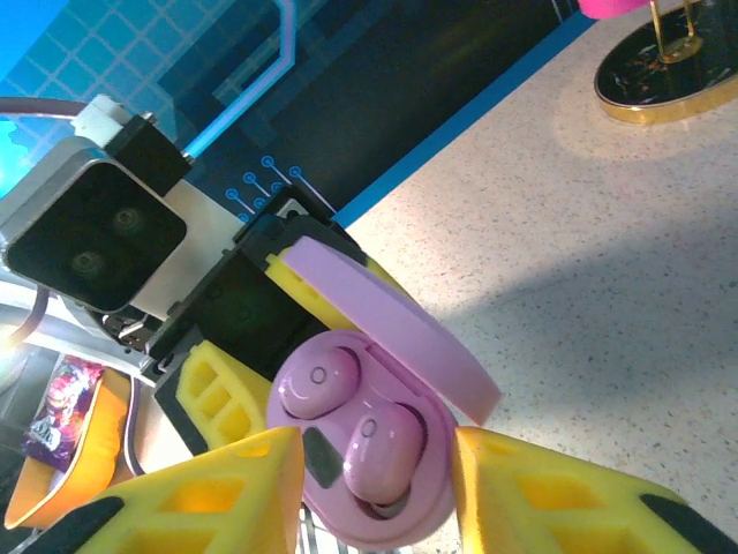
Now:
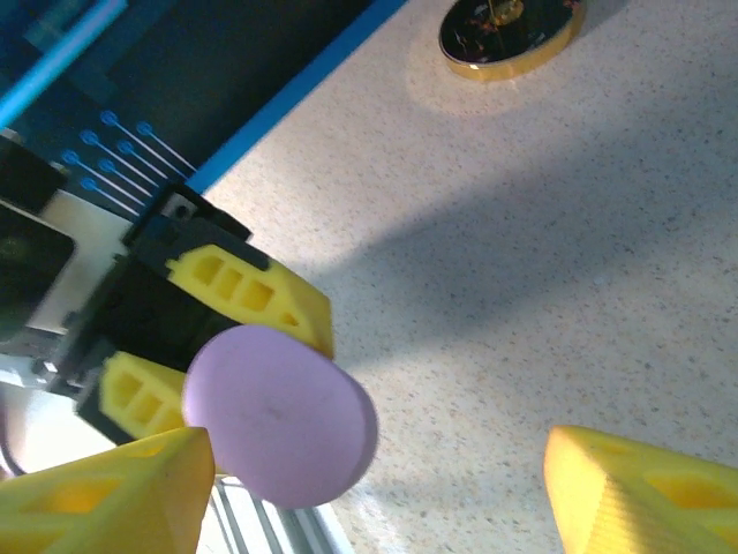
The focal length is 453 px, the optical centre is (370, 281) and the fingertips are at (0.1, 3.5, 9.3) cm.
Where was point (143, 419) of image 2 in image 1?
[210, 411]
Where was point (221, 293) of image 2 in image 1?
[313, 292]
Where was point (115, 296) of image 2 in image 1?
[217, 288]
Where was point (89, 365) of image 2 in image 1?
[178, 351]
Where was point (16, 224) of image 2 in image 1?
[134, 195]
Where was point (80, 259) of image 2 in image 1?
[192, 247]
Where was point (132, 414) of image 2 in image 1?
[201, 405]
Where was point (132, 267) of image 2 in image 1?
[235, 260]
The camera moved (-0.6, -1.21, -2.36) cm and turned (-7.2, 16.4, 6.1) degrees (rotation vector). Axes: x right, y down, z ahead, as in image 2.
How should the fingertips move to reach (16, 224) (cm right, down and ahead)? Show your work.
Match in image 1: (134, 195)
Lens distortion: small
Corrected for the turn = (134, 195) rotated by (7.2, -16.4, -6.1) degrees = (-94, 147)
Shift in x = -94 - 16 = -110 px
Pixels from centre = -94 - 370 = -464 px
Depth = (focal length * move right - pixels from centre * move ahead) / shift = (453 * (-0.6) - (-464) * (-2.36)) / (-110) = (-271.8 - 1095.04) / (-110) = -1366.84 / (-110) = 12.4 cm
Right of the camera = (x - centre x) * depth / focal length = (16 - 370) * 12.4 / 453 = -9.7 cm
Down from the camera = (y - centre y) * depth / focal length = (224 - 281) * 12.4 / 453 = -1.6 cm
From the fingertips = (right, down, depth) - fingertips = (-9.7, -1.6, 12.4) - (0.1, 3.5, 9.3) = (-9.8, -5.1, 3.1) cm
Between the fingers? no
